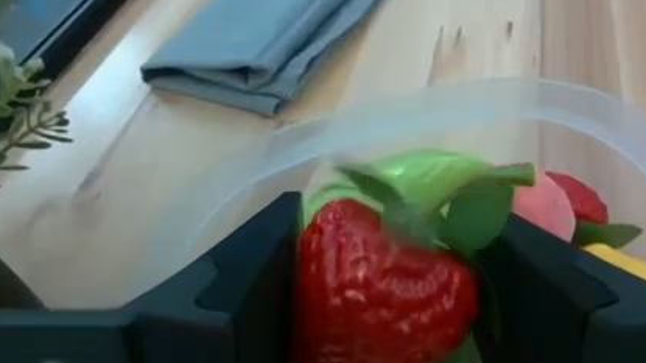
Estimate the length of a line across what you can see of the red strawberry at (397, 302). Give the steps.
Actual span ≈ 3.0 cm
Opposite edges: (297, 297), (477, 307)
Span in the image = √((477 − 297)² + (307 − 297)²) = 180 px
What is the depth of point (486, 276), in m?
0.084
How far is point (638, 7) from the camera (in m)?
0.261
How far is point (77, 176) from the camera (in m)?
0.286
